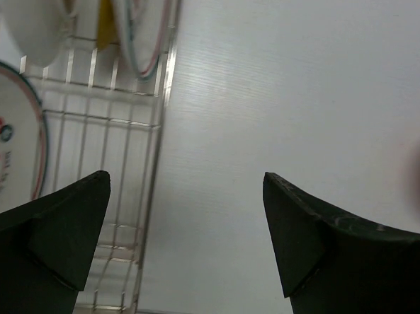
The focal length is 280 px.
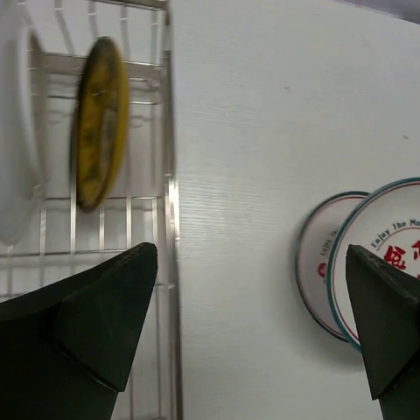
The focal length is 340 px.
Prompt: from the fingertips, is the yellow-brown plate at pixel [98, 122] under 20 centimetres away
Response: nope

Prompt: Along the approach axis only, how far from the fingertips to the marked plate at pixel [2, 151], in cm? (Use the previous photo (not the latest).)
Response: 9.1 centimetres

